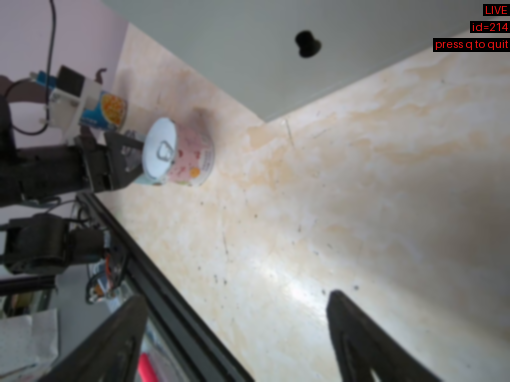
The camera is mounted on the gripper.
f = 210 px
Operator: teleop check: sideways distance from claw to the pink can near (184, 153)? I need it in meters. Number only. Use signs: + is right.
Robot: -0.057
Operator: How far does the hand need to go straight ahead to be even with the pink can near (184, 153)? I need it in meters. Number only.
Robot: 0.179
